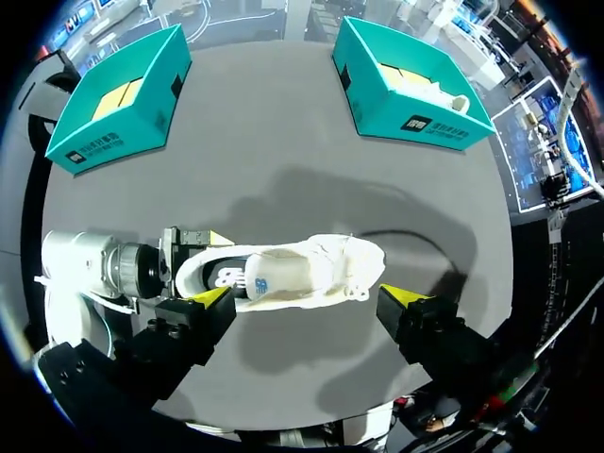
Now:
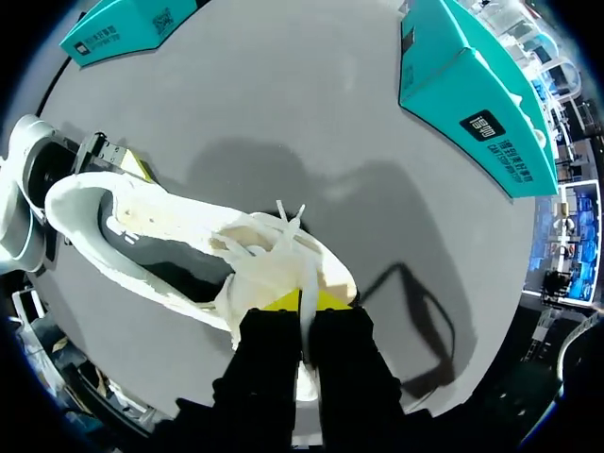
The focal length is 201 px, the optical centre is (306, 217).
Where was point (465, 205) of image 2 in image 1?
[424, 177]
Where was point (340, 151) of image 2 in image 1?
[337, 182]
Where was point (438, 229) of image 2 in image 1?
[412, 201]
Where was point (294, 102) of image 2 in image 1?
[299, 161]
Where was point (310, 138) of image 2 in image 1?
[318, 181]
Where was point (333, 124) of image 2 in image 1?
[327, 166]
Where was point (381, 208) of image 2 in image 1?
[373, 204]
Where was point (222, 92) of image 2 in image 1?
[249, 169]
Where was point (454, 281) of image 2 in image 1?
[438, 227]
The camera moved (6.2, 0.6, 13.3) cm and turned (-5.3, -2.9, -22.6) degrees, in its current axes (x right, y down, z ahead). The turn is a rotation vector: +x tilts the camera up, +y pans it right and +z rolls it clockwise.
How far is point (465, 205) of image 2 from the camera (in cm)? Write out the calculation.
Match in image 1: (424, 177)
Lens distortion: too large to triangulate
Estimated depth ≈ 23.6 cm
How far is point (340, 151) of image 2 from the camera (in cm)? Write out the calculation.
Match in image 1: (337, 182)
Lens distortion: small
With the camera's turn undone = (337, 182) rotated by (5.3, 2.9, 22.6) degrees = (363, 180)
Shift in y = 180 - 151 = 29 px
Pixels from centre = 180 - 217 = -37 px
Depth = (focal length * move down - pixels from centre * move ahead) / shift = (201 * 0.6 - (-37) * 13.3) / 29 = (120.6 - (-492.1)) / 29 = 612.7 / 29 = 21.1 cm
